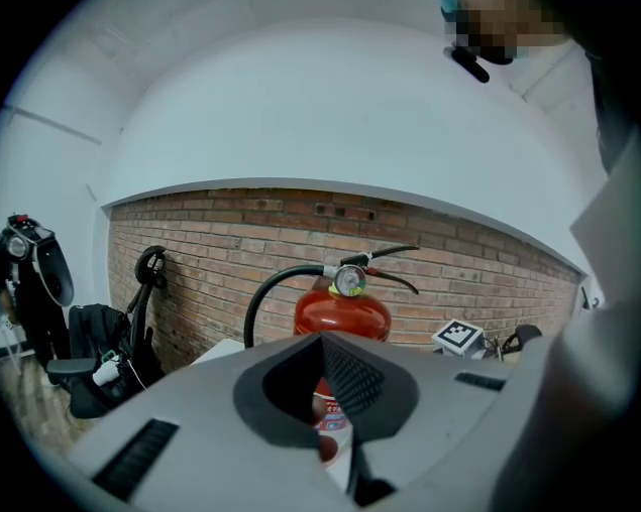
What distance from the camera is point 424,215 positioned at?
536mm

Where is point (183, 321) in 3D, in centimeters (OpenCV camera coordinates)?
(-78.0, 37.0, 64.9)

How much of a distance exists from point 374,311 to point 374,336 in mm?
27

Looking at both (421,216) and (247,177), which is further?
(421,216)

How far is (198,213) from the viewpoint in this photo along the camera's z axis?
0.633 meters

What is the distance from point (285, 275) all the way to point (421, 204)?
0.527 m

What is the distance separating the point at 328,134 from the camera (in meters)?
0.413

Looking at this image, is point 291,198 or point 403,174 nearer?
point 403,174

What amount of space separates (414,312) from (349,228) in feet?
1.422

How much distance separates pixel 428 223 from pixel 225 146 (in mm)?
850

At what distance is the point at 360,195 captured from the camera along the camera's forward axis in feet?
1.667

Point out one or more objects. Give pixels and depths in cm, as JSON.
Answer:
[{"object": "extinguisher", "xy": [343, 310], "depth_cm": 16.0}]

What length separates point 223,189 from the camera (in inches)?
24.23

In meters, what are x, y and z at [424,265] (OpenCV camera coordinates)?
(0.414, 0.038, 0.539)

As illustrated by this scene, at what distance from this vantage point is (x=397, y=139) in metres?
0.392

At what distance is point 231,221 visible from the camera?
0.613m

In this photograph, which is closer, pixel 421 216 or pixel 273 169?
pixel 273 169

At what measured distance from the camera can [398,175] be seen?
1.321ft
